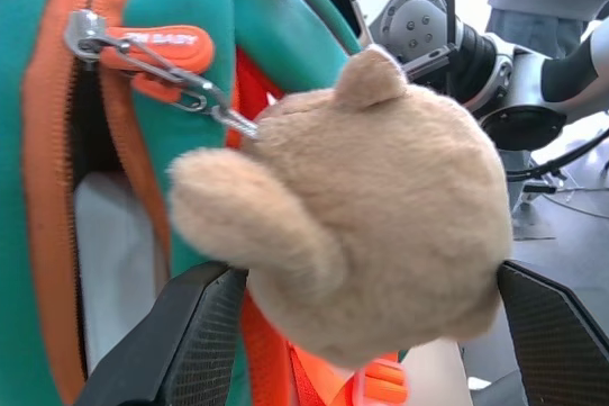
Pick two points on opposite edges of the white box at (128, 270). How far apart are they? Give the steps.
True size ≈ 2.0 cm
Opposite edges: (80, 274), (162, 268)
Size in pixels = √((162 - 80)² + (274 - 268)²) = 82 px
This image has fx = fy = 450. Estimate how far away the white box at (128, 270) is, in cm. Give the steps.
Distance from the camera = focal length · true size / size in pixels = 450 · 2.0 / 82 = 11.0 cm
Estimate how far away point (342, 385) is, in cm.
28.2
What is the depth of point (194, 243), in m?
0.09
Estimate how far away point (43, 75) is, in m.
0.10
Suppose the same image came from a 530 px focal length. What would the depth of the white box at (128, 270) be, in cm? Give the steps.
Distance from the camera = focal length · true size / size in pixels = 530 · 2.0 / 82 = 12.9 cm
